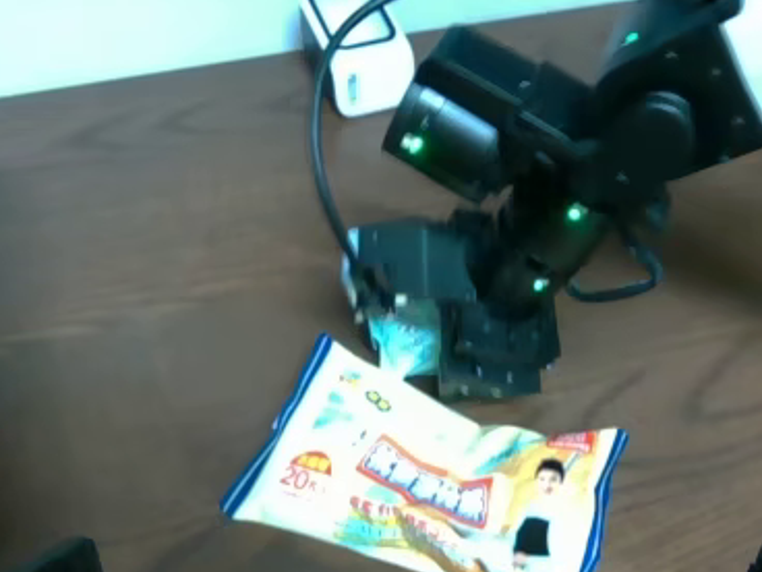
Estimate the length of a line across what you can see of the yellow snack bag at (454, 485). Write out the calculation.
Actual size: about 21.8 cm
Edges: (283, 414), (600, 546)
Apparent size = sqrt((600 - 283)^2 + (546 - 414)^2) = 343 px
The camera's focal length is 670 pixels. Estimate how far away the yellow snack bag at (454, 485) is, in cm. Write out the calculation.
Distance = focal length * actual size / apparent size = 670 * 21.8 / 343 = 42.6 cm
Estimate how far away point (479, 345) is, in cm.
39.6
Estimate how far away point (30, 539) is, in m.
0.397
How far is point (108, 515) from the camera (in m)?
0.409
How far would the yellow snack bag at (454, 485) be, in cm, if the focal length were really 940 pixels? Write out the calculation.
Distance = focal length * actual size / apparent size = 940 * 21.8 / 343 = 59.7 cm
